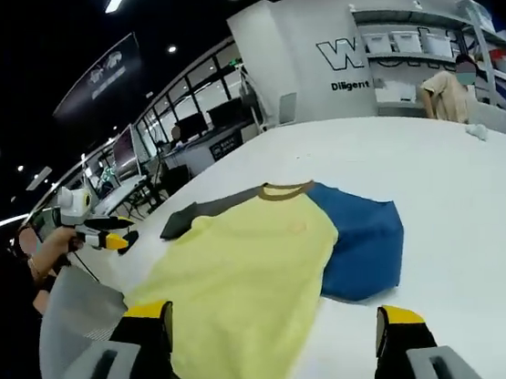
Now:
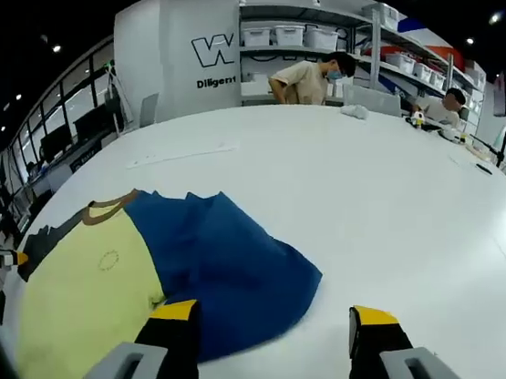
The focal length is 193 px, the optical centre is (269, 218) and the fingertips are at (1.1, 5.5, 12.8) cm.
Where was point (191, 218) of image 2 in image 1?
[366, 213]
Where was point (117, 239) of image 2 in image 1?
[302, 214]
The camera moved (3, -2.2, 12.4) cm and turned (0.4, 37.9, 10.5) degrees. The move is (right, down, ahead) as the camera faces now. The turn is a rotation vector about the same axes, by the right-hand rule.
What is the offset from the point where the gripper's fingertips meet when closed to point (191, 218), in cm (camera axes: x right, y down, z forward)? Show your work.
Match in image 1: (366, 213)
Lens distortion: too large to triangulate
Depth ≈ 21.0 cm
Right of the camera ≈ -9.1 cm
Down from the camera ≈ -0.1 cm
From the fingertips = (right, down, depth) - fingertips = (-9.1, -0.1, 21.0) - (1.1, 5.5, 12.8) = (-10.2, -5.6, 8.2) cm
Would the fingertips close on that exact spot? no
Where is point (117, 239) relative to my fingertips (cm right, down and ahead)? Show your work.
Match in image 1: (302, 214)
Lens distortion: too large to triangulate
Depth ≈ 18.9 cm
Right of the camera ≈ -19.6 cm
Down from the camera ≈ 2.6 cm
From the fingertips = (right, down, depth) - fingertips = (-19.6, 2.6, 18.9) - (1.1, 5.5, 12.8) = (-20.7, -2.9, 6.1) cm
Would the fingertips close on that exact spot? no
